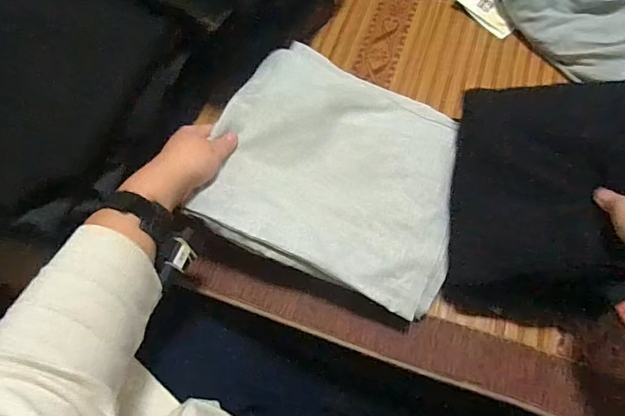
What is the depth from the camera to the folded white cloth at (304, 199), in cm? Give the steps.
Edge pixels: (213, 128), (449, 233)
True size parallel to the image plane ≈ 32.2 cm
Size in pixels = √((449 − 213)² + (233 − 128)²) = 258 px
Focal length ≈ 450 px
Depth = focal length × true size ÷ size in pixels = 450 × 32.2 ÷ 258 = 56.2 cm
